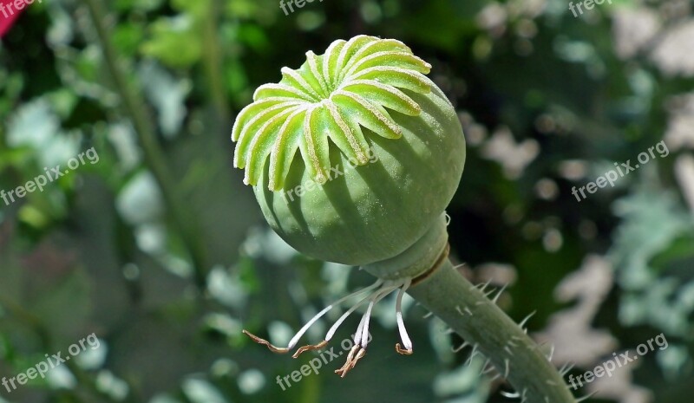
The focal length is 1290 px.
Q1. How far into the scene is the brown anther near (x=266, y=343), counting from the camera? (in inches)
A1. 6.7 in from the camera.

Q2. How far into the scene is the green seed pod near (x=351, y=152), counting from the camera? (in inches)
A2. 6.3 in from the camera.

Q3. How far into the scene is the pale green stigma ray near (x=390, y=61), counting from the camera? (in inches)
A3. 6.6 in from the camera.

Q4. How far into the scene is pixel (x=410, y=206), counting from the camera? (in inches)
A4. 6.5 in from the camera.

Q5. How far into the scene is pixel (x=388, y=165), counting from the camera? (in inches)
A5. 6.4 in from the camera.

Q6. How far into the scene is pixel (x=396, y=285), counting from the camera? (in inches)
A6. 6.9 in from the camera.

